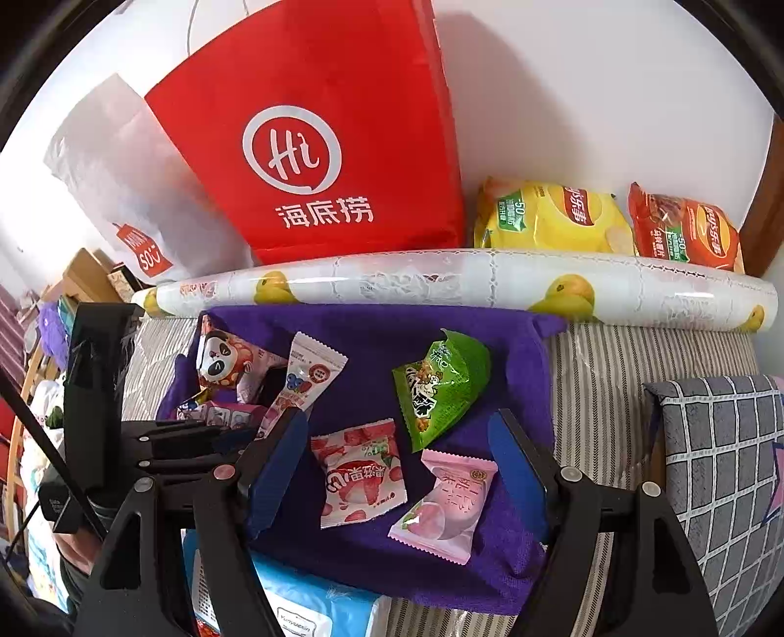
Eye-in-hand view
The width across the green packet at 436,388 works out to 46 millimetres.
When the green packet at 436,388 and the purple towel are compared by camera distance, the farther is the purple towel.
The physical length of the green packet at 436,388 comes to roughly 75 millimetres.
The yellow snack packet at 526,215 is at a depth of 242 millimetres.
